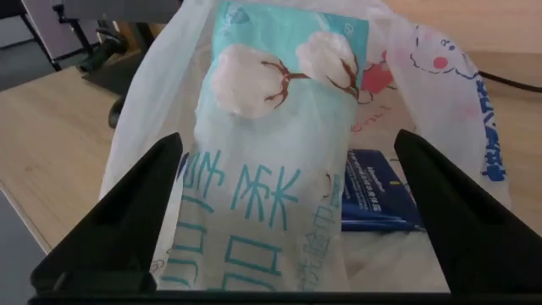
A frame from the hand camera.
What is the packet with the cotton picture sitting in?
It is in a whitish plastic bag with red and blue printing.

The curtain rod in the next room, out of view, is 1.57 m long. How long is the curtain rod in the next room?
The curtain rod is 1.57 m long.

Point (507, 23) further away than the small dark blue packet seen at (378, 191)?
Yes.

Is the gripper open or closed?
The gripper is open.

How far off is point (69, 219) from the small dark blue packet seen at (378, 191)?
11.0in.

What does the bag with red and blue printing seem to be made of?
Thin plastic

